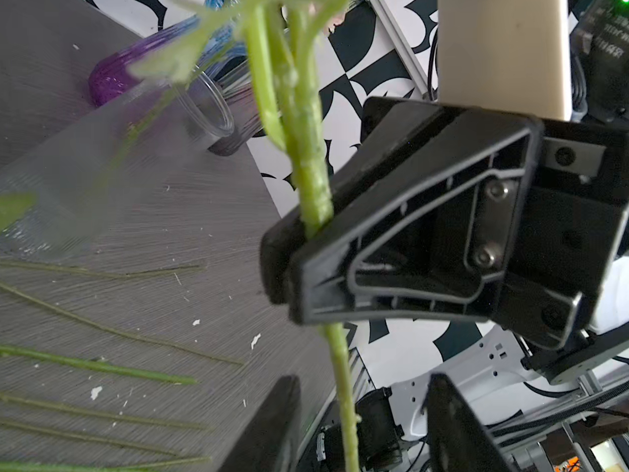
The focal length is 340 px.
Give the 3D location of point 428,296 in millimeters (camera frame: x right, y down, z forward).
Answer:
(33, 16, 95)

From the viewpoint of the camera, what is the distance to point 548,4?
8.7cm

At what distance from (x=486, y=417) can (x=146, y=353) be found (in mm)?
740

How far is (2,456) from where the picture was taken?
0.268m

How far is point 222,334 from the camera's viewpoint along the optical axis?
489 mm

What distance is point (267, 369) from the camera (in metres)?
0.539

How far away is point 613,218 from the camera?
0.093m

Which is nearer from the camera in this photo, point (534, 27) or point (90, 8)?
point (534, 27)

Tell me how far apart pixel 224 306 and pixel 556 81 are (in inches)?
19.25

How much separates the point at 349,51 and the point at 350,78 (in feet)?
0.218

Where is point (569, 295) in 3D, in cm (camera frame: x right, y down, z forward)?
(8.2, 1.8, 10.0)

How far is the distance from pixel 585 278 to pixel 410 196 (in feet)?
0.240

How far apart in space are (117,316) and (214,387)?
0.452 ft

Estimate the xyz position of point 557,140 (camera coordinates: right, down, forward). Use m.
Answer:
(0.079, -0.029, 0.097)

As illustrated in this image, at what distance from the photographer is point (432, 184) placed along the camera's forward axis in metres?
0.081

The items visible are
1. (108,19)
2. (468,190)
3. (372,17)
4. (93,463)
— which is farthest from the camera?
(372,17)

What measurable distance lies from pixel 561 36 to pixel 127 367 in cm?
40.8

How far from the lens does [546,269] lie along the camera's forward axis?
4.25 inches

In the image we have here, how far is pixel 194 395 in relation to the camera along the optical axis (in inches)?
16.22

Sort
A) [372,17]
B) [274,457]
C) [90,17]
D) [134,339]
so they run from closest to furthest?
[274,457] < [134,339] < [90,17] < [372,17]

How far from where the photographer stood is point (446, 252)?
0.358 feet

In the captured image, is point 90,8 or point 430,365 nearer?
point 90,8
